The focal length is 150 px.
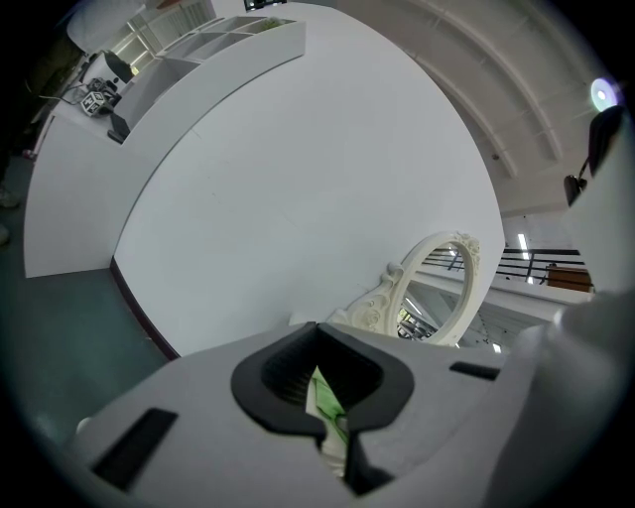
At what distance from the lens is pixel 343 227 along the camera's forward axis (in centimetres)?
57.0

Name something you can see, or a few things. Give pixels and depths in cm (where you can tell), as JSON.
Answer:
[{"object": "broad white wall", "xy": [299, 180], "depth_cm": 54.9}, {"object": "ornate cream oval mirror", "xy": [438, 298]}]

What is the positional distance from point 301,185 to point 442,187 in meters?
0.72

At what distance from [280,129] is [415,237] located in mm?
767

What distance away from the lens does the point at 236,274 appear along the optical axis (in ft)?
1.77

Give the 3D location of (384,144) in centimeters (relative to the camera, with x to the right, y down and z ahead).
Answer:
(31.4, -51.0, 57.3)

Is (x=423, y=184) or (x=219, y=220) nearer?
(x=219, y=220)

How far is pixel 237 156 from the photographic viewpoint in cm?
52.5

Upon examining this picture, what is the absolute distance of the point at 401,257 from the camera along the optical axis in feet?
1.96

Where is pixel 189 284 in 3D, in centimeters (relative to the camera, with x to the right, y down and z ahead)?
(-55.3, 13.5, 52.3)

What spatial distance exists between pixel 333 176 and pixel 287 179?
18.6 centimetres

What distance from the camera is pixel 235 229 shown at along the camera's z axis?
0.54 metres

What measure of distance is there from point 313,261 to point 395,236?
0.36 metres

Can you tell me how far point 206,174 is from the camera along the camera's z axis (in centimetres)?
51.6

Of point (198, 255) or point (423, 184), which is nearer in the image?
point (198, 255)

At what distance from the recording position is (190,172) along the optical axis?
1.663 feet

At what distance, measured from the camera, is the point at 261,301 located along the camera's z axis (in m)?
0.55
